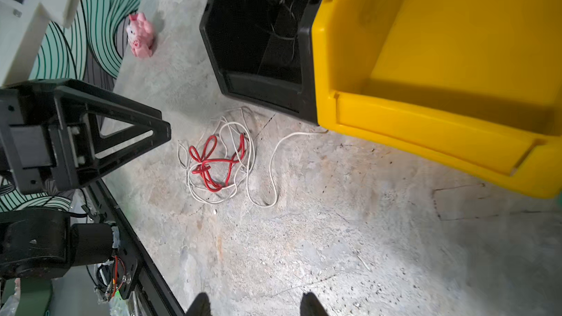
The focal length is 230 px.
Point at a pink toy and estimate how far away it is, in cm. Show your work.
Pixel: (138, 29)
Edges: (128, 38), (153, 33)
Size in the image = sqrt((153 - 128)^2 + (38 - 33)^2) = 25 px
Real size: about 4.6 cm
Depth = focal length * real size / size in the image = 230 * 4.6 / 25 = 42.3 cm
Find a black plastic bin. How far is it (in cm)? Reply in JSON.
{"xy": [261, 64], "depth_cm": 25.7}
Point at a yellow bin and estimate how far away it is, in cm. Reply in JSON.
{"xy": [445, 48], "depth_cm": 15.4}
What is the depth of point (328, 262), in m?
0.186
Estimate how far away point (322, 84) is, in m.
0.149
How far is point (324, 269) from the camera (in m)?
0.187
